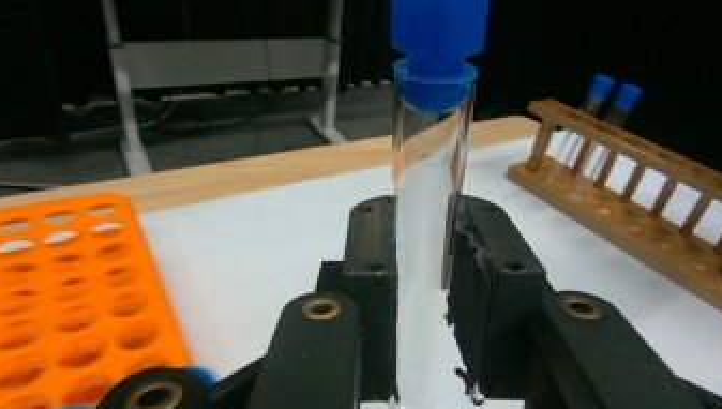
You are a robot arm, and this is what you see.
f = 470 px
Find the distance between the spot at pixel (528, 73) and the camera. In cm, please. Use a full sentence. Along the camera's viewing axis, the spot at pixel (528, 73) is 142.3 centimetres out.
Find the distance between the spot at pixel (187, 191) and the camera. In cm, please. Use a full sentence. Along the camera's viewing axis, the spot at pixel (187, 191) is 44.6 centimetres out.
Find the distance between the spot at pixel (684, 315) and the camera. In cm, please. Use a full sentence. Along the camera's viewing axis, the spot at pixel (684, 315) is 33.8 centimetres out.
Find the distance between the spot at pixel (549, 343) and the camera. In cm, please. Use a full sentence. Along the camera's viewing axis, the spot at pixel (549, 343) is 6.7 centimetres out.
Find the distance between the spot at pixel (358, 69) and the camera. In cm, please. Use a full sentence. Along the camera's viewing axis, the spot at pixel (358, 69) is 249.4 centimetres out.
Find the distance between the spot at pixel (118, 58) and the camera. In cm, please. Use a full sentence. Along the camera's viewing axis, the spot at pixel (118, 58) is 148.8 centimetres out.
